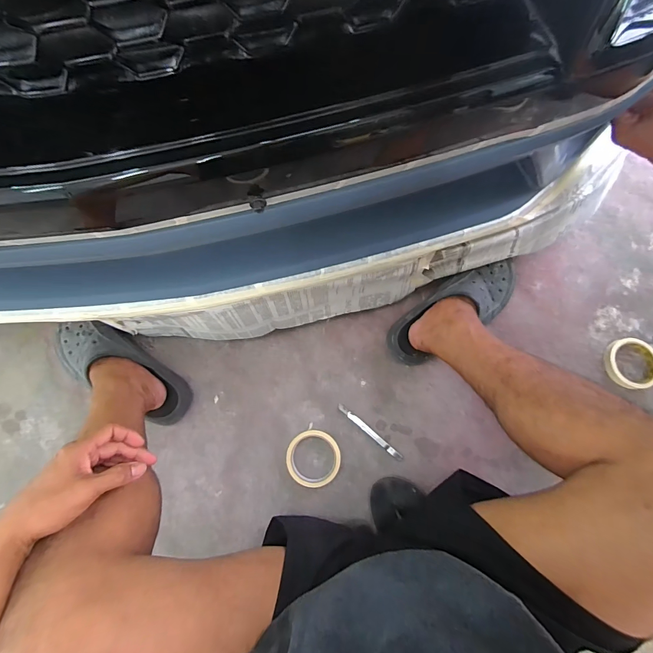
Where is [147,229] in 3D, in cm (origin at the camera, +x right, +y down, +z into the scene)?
(-16.3, -8.8, 31.5)

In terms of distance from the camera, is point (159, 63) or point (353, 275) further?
point (353, 275)

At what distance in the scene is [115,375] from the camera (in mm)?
569

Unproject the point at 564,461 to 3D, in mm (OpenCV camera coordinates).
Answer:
(286, 163, 417)

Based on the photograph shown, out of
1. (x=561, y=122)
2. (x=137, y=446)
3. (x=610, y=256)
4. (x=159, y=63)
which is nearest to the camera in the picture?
(x=159, y=63)

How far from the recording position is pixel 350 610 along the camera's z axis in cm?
32.1

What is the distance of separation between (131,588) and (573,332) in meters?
0.81

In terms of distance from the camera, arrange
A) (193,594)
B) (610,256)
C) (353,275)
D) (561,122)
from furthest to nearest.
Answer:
(610,256), (353,275), (193,594), (561,122)

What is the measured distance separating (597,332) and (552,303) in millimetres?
103

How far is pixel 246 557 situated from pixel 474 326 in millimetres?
471

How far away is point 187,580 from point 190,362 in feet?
1.27

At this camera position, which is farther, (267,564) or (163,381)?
(163,381)

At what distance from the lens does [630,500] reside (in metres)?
0.34

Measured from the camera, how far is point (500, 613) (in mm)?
286

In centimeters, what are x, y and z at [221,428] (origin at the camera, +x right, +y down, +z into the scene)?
(-20.1, 19.4, 66.2)

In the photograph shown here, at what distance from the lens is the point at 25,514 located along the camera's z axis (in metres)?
0.33

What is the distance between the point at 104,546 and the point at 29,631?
0.08m

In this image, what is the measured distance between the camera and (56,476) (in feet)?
1.18

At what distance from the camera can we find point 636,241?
0.73 metres

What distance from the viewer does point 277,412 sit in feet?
2.16

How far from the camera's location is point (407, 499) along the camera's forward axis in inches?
23.73

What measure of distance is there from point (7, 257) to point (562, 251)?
88.9cm
